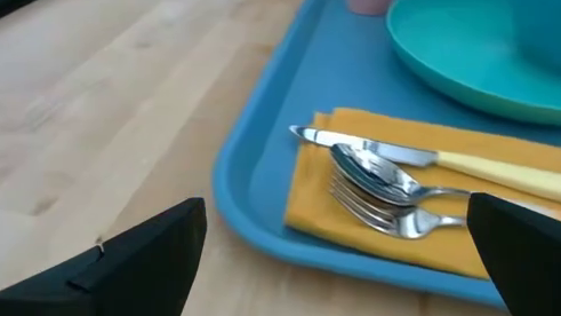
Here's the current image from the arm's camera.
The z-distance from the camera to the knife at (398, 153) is 0.26 m.
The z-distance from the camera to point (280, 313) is 0.21 m.
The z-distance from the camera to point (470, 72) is 0.35 m.
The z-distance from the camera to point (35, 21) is 0.46 m.
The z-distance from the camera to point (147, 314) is 0.08 m.
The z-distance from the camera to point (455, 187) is 0.25 m.
